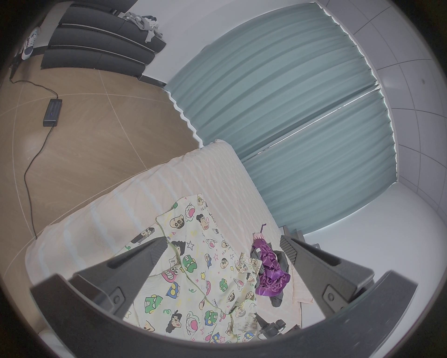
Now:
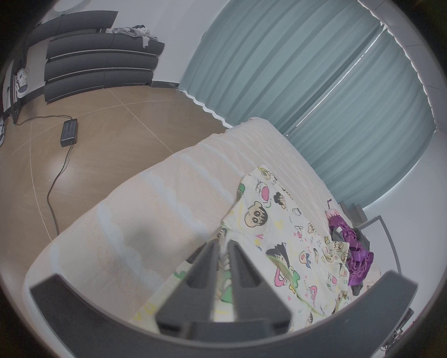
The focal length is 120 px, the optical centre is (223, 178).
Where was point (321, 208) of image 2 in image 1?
[248, 230]
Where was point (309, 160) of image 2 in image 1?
[261, 186]
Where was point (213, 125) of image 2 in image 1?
[183, 134]
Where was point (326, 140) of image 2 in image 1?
[280, 172]
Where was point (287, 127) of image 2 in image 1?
[251, 151]
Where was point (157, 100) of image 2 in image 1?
[140, 97]
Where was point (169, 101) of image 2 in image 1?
[150, 100]
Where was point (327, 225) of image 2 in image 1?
[249, 244]
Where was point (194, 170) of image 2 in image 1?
[147, 196]
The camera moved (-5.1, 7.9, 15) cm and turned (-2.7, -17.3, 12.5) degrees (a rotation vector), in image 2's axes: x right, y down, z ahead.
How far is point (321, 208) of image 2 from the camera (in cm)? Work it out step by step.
In image 1: (248, 230)
Lens distortion: too large to triangulate
Depth by eye ≈ 46.3 cm
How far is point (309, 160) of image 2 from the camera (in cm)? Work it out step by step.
In image 1: (261, 186)
Lens distortion: too large to triangulate
Depth by eye ≈ 129.5 cm
